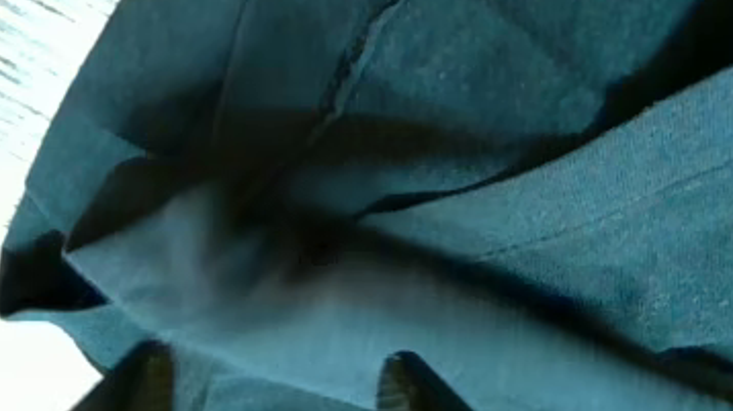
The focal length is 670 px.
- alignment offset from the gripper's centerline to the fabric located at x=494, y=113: 1.7 inches right / 0.8 inches up.
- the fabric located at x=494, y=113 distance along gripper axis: 1.9 inches.
